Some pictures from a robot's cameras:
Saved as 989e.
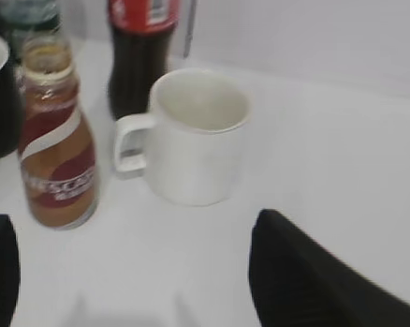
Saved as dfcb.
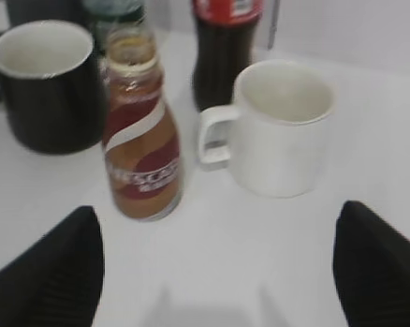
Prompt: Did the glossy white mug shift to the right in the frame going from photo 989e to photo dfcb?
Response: yes

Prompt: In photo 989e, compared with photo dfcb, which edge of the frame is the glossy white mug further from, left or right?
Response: right

